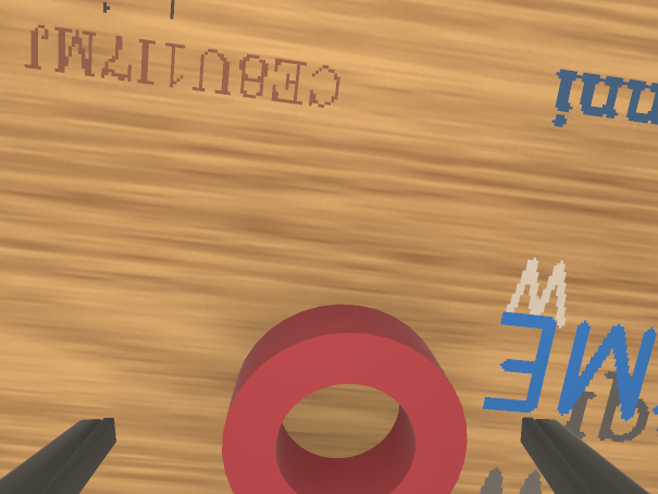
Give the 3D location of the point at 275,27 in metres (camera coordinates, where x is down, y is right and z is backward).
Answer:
(-0.049, -0.012, -0.111)

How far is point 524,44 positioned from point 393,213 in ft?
0.160

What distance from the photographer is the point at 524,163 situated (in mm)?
120

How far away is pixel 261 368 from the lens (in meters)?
0.107

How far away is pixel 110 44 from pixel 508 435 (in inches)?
5.49

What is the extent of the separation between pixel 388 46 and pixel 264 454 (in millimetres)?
96

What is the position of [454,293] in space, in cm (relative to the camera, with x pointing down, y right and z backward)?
(1.2, 3.2, -12.6)

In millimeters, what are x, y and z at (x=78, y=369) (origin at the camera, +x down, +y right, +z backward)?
(31, -63, -125)

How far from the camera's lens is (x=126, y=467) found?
13.2 cm

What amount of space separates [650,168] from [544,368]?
0.057m

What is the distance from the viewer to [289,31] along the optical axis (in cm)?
11.1

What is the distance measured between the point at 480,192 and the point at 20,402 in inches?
5.00

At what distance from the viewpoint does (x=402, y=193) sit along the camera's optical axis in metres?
0.120

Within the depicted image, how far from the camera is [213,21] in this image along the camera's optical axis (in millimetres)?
110

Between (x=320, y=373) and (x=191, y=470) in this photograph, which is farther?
(x=191, y=470)

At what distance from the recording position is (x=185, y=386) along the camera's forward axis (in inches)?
5.03

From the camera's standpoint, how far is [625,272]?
128 millimetres

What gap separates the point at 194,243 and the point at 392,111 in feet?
0.185

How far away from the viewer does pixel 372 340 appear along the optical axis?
107mm
